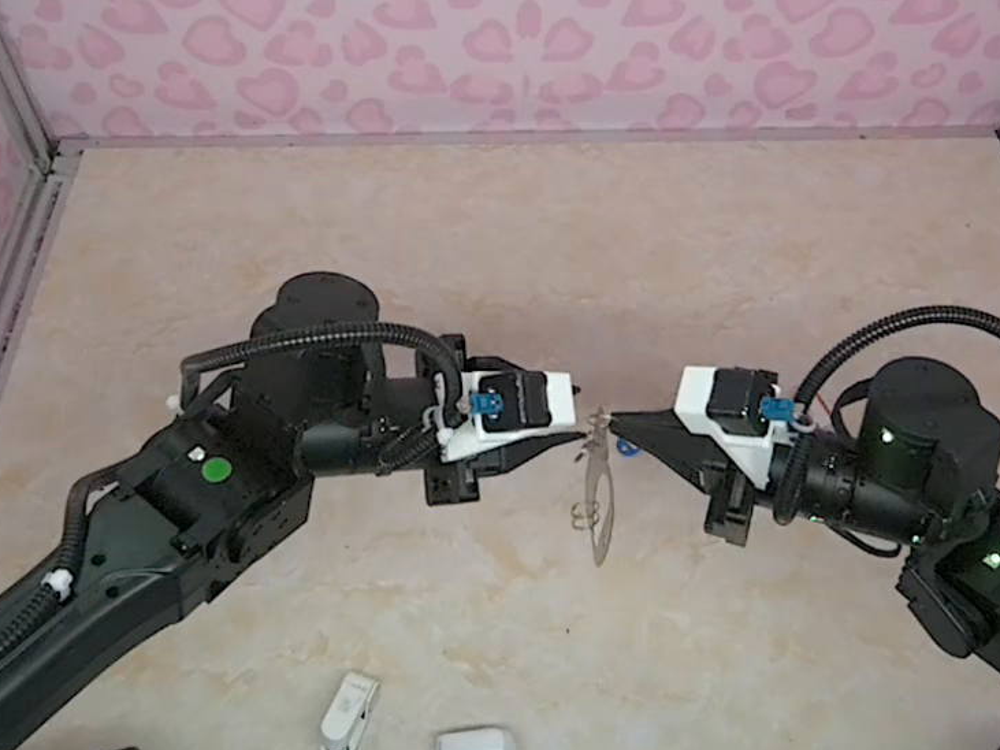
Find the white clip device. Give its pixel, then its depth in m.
(342, 726), 0.783 m
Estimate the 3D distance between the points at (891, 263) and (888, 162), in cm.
15.5
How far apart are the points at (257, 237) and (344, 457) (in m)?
0.589
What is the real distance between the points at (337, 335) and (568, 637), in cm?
46.0
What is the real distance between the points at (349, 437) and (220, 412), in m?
0.075
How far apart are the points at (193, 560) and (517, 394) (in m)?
0.183
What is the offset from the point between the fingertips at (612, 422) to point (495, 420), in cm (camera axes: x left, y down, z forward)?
8.1, -2.8, -14.1
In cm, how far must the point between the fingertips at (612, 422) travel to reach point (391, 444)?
16.9
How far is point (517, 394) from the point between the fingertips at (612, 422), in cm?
17.1
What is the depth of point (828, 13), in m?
1.129
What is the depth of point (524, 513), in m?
0.933
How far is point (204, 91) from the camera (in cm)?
120.9
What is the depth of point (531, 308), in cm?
107.1
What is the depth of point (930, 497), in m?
0.577
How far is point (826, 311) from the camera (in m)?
1.070
